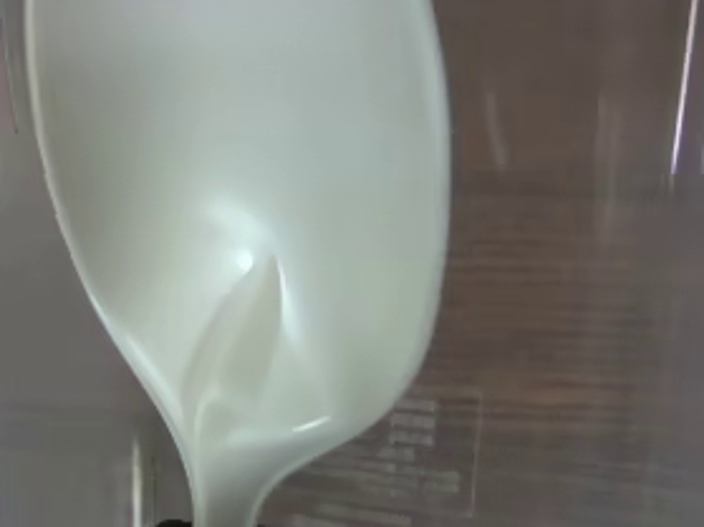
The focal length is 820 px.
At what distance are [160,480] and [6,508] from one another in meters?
0.046

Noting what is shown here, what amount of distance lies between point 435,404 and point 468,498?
23 mm

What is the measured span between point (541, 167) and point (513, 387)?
0.156 ft

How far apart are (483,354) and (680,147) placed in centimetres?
5.7

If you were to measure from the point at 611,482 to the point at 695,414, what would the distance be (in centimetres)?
2.2

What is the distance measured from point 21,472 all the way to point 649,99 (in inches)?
6.80

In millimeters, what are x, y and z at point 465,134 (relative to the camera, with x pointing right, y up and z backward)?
(23, 27, -178)

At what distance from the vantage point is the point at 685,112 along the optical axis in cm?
17.3

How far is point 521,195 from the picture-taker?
0.179m

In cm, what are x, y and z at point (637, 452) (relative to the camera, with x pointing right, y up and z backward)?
(5.9, -4.0, -18.4)

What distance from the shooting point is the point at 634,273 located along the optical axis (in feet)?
0.586

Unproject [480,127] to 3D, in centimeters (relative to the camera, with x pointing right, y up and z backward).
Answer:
(2.6, 2.9, -17.8)

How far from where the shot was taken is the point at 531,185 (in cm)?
17.8

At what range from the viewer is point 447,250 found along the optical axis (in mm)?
182

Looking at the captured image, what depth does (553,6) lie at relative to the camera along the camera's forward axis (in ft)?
0.565

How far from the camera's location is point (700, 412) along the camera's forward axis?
0.594 feet

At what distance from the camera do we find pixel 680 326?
0.588 feet

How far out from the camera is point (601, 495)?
186 mm
